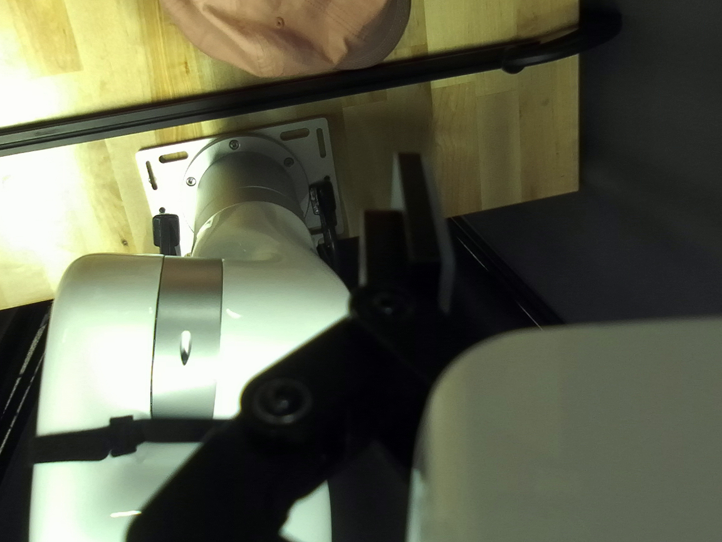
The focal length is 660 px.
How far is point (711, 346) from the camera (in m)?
0.074
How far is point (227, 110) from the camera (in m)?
0.628
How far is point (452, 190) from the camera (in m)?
0.710
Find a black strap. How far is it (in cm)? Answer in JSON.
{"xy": [73, 446], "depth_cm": 33.8}
